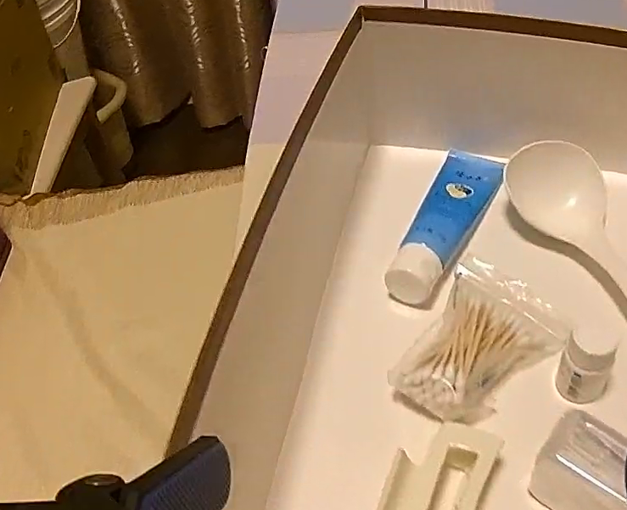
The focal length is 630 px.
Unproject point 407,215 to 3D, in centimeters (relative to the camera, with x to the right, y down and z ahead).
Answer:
(6.2, -2.7, 41.7)

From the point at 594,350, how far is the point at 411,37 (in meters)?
0.23

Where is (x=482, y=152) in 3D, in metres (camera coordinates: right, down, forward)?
(0.122, -0.077, 0.446)

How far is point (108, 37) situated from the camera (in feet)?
5.12

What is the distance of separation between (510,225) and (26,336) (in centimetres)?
64.0

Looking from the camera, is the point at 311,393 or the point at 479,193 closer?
the point at 311,393

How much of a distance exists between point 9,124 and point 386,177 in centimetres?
82.0

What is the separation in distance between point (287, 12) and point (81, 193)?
1.538ft

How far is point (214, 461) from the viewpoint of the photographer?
0.13 meters

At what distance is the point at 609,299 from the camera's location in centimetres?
35.1

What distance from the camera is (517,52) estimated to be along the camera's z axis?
0.38 metres

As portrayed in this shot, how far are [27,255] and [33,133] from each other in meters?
0.34

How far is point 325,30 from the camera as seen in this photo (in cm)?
59.7

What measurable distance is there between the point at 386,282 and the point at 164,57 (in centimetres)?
149.5

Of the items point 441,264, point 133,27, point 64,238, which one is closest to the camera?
point 441,264

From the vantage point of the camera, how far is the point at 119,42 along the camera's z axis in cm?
156.8

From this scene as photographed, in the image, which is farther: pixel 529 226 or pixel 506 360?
pixel 529 226

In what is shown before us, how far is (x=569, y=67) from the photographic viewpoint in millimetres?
373

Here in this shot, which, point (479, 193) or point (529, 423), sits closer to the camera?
point (529, 423)

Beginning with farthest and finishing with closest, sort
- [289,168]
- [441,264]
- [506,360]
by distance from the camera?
[441,264] → [506,360] → [289,168]

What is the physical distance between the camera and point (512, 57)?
38.2cm

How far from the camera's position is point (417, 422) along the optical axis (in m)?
0.32

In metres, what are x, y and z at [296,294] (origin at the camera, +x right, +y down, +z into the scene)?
(-0.009, 0.020, 0.321)
